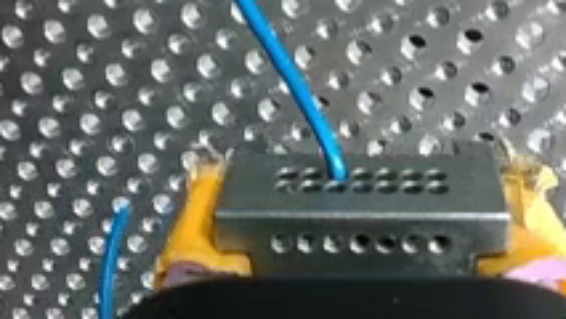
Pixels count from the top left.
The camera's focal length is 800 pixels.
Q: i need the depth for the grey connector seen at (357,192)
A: 11.8 centimeters
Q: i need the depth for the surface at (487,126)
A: 28.2 centimeters
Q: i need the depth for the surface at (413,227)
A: 11.3 centimeters
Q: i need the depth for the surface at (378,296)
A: 8.6 centimeters
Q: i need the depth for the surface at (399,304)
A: 8.5 centimeters
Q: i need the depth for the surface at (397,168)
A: 12.2 centimeters
